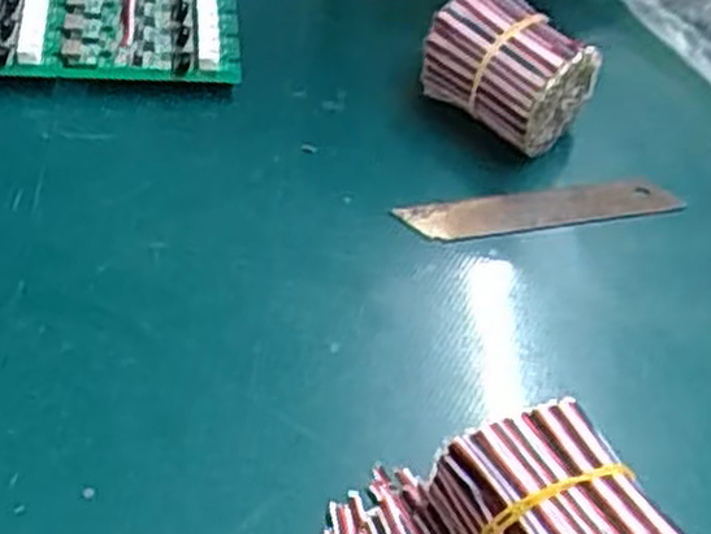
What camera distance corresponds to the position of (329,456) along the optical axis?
0.871ft

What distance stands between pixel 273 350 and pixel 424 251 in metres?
0.067

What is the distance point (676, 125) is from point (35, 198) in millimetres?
252

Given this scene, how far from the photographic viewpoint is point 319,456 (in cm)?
26.5

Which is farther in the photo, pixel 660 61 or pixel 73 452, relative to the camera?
pixel 660 61

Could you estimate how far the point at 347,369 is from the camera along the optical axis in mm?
287

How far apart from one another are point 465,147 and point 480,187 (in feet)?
0.071

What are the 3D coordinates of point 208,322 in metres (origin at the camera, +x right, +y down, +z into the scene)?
(-0.043, 0.016, 0.293)

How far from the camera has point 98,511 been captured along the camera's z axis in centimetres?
24.7

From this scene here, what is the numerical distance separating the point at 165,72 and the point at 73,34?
38 millimetres

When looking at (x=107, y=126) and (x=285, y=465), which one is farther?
(x=107, y=126)

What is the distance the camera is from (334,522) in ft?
0.819

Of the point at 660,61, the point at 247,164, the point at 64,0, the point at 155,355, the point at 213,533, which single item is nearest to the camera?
the point at 213,533

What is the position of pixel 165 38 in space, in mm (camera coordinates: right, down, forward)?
(-70, -84, 374)

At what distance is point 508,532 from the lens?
223mm

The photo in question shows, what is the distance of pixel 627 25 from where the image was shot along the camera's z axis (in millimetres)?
447

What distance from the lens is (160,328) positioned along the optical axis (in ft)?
0.952

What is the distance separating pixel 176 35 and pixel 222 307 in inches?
4.98

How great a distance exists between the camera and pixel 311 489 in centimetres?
25.7

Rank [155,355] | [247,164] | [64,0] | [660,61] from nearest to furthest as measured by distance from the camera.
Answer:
[155,355] < [247,164] < [64,0] < [660,61]

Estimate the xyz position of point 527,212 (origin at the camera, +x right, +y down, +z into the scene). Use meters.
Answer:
(0.058, -0.018, 0.344)

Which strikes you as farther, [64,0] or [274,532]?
[64,0]

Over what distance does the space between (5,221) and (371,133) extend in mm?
133
